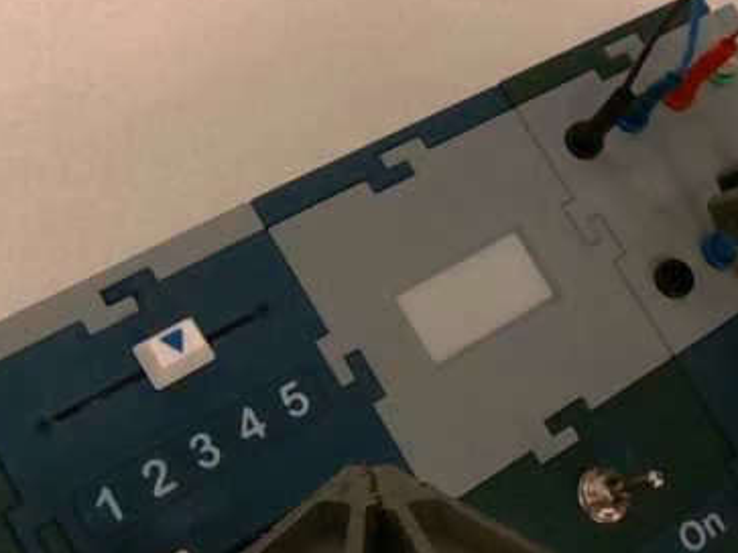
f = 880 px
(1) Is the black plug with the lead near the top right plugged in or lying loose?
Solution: Plugged in
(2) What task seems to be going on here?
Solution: Operating controls on a task board
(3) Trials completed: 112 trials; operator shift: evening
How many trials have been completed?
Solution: 112 trials
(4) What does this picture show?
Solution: A gripper is over a panel of interlocking blue, grey and dark green tiles with a white slider numbered 1 to 5, a blank white rectangle, a metal toggle switch and coloured plugs, on a pale surface.
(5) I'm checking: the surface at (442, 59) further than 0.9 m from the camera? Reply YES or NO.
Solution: NO
